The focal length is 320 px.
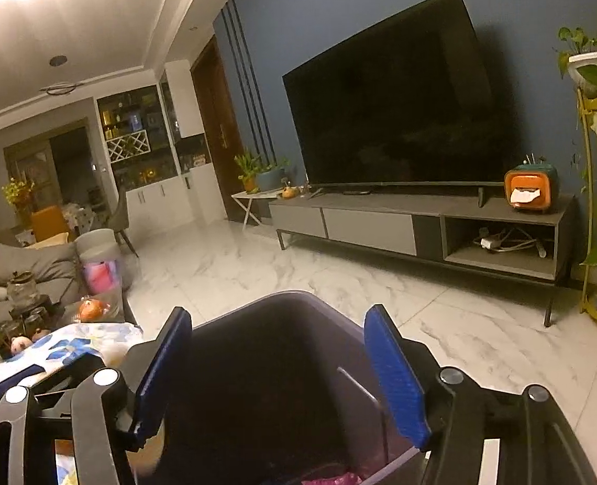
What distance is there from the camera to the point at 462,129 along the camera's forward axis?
3.923 ft

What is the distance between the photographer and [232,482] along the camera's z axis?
0.304 metres

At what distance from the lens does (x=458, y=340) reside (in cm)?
100.0

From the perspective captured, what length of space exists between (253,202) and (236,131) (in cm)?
86.4

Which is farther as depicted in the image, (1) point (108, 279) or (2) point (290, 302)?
(1) point (108, 279)

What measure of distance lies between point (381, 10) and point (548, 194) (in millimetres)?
1284

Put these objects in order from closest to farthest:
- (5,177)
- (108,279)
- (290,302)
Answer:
1. (290,302)
2. (108,279)
3. (5,177)

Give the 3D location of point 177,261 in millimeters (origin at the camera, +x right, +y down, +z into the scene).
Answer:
(-1160, 183, 2960)

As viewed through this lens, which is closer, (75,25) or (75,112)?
(75,25)

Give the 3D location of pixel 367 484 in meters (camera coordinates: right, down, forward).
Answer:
(0.036, 0.118, 0.123)

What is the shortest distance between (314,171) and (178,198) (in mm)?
3222

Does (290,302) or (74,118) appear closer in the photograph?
(290,302)

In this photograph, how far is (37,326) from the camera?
0.749 meters

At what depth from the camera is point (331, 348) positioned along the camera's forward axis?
28.4 centimetres

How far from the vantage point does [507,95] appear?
3.543 feet

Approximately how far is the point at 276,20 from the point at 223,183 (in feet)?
8.336

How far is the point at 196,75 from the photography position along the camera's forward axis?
156.25 inches

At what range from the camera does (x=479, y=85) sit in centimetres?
102.6

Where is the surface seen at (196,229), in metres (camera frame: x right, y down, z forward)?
(-1.388, -0.179, 4.255)

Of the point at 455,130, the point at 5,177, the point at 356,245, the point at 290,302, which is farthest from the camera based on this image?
the point at 5,177

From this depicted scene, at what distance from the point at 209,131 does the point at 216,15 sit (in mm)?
1659

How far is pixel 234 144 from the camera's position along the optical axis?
364.9 cm

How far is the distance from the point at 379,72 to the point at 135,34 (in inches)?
127.81
